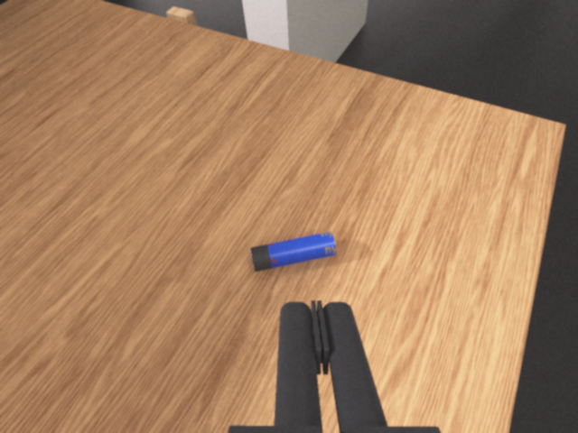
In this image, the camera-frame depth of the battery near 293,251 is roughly 30.1 cm.
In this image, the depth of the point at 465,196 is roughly 34.8 cm.
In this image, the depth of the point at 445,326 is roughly 28.2 cm.
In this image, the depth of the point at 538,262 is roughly 30.7 cm.
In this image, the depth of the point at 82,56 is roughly 51.0 cm.
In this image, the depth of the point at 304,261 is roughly 30.8 cm.
